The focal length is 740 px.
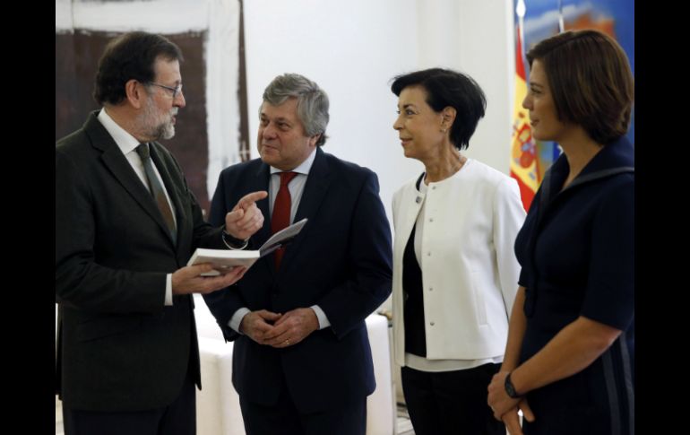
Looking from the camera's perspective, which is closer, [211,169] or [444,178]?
[444,178]

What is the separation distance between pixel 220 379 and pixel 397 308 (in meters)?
1.39

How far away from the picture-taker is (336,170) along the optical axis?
8.36ft

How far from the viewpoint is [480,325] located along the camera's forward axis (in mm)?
2334

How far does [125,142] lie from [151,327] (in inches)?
21.0

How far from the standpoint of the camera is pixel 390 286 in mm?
2537

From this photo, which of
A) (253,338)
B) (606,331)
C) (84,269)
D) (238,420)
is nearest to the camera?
(606,331)

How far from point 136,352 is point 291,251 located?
0.62 m

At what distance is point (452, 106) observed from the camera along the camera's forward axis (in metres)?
2.56

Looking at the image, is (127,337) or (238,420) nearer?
(127,337)

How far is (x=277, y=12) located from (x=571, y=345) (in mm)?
3914

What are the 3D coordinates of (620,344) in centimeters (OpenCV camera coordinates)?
(58, 27, 154)

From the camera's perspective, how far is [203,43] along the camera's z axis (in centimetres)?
461

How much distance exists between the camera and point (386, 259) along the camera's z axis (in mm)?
2506

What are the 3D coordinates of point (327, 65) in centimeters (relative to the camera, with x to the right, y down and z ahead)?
(-12, -108, 524)

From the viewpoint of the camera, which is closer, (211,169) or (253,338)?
(253,338)

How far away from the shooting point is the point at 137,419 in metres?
2.04

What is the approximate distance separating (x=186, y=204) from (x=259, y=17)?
2.88 metres

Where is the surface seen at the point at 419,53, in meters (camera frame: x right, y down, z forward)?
(0.60, -1.32, 5.93)

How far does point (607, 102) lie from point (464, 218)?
2.82 feet

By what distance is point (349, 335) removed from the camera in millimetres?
2494

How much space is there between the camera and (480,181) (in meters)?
2.42

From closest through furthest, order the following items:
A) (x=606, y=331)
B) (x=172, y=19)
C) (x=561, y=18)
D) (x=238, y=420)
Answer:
1. (x=606, y=331)
2. (x=238, y=420)
3. (x=172, y=19)
4. (x=561, y=18)
